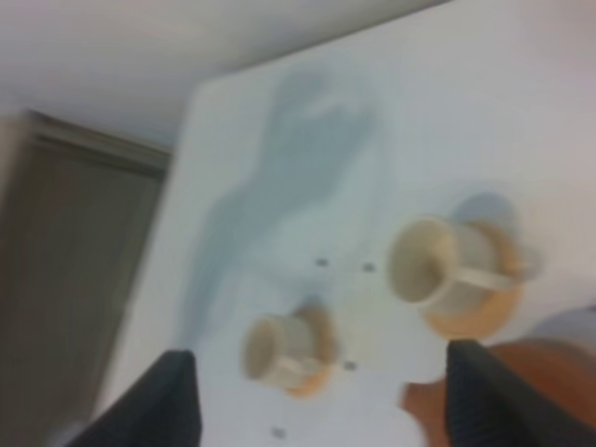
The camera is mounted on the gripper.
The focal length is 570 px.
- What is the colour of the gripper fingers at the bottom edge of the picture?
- The gripper fingers are black.
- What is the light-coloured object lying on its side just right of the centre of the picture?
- It appears to be a mug.
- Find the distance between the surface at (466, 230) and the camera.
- Approximately 314 millimetres
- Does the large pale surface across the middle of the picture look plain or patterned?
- Mostly plain, with soft shadows.
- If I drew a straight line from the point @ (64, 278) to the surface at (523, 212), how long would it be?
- Approximately 915 millimetres
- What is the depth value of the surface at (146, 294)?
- Approximately 724 millimetres
